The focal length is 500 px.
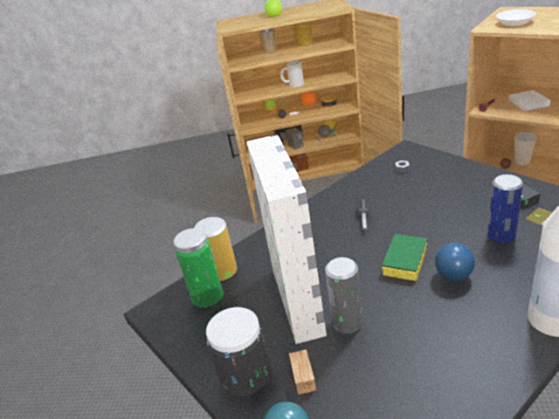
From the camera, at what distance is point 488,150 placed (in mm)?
2034

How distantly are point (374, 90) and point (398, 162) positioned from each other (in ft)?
3.53

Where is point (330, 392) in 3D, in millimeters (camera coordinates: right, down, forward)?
(80, 285, 782)

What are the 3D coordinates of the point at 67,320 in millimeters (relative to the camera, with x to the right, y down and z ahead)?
(-841, 442, 1993)

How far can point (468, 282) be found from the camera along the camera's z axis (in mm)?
932

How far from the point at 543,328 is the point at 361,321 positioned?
0.29 metres

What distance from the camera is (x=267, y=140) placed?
86.7cm

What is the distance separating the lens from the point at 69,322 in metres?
1.98

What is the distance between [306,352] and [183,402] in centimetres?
92.8

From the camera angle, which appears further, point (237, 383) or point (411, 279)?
point (411, 279)

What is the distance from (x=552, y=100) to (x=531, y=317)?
1.16 metres

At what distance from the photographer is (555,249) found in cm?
72.6

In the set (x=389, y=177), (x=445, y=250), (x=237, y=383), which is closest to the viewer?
(x=237, y=383)

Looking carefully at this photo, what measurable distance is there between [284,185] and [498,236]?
0.51 metres

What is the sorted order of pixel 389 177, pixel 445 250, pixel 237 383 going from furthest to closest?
pixel 389 177, pixel 445 250, pixel 237 383

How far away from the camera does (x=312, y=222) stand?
1.17 metres

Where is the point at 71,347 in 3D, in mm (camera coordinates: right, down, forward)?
(-775, 515, 1866)

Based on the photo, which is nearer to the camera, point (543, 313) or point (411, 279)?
point (543, 313)

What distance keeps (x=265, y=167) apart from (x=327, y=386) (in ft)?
1.18

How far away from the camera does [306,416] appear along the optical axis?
0.70 meters

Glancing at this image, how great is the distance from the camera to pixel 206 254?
0.92 metres

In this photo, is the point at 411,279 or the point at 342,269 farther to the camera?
the point at 411,279

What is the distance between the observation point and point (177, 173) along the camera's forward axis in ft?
9.51
